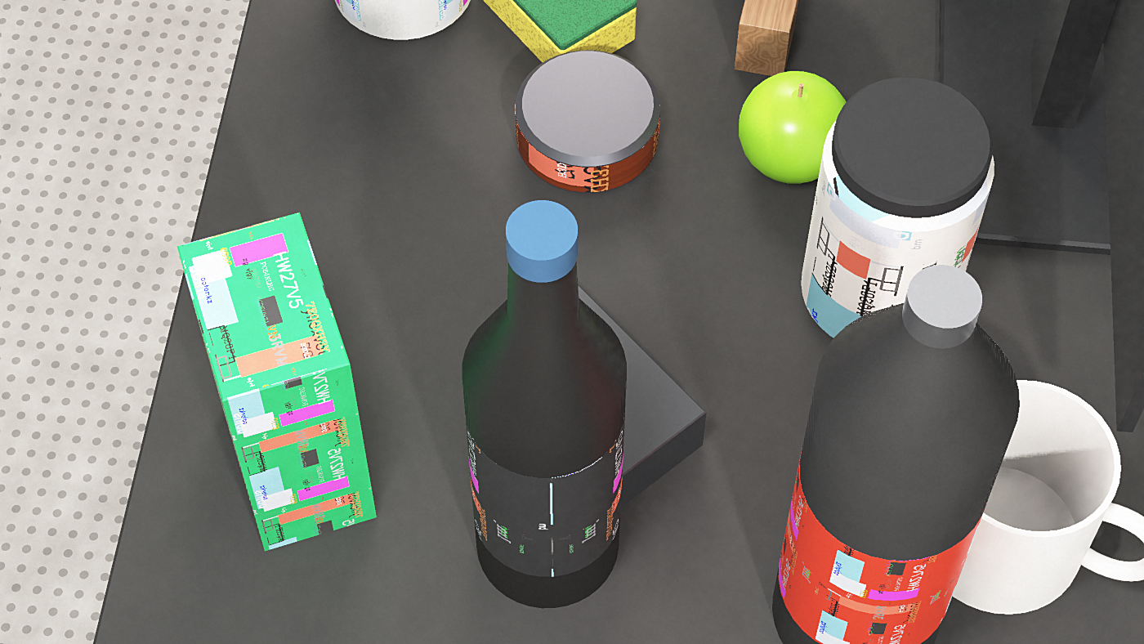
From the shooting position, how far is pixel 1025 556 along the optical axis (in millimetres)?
1067

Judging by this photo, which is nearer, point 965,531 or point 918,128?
point 965,531

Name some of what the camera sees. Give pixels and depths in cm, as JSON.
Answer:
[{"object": "bottle", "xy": [895, 468], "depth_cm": 90.5}, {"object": "mug", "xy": [1047, 494], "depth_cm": 115.9}]

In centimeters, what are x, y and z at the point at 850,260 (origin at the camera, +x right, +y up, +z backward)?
(14.7, 3.3, -113.8)

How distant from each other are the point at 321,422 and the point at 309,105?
1.012ft

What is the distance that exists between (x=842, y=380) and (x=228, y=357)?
0.969 feet

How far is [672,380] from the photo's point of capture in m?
1.16

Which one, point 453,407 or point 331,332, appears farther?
point 453,407

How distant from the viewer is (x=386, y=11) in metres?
1.29

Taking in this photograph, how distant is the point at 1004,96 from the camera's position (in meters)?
1.29

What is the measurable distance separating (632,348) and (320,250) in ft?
0.66

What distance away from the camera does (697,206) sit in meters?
1.26

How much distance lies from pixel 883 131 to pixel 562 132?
0.22 meters

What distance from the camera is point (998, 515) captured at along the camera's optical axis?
115.2 centimetres

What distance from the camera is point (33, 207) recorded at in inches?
89.51

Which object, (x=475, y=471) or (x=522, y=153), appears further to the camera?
(x=522, y=153)

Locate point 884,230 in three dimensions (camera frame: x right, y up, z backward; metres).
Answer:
(0.160, 0.047, -1.100)

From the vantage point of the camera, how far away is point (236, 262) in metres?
1.04
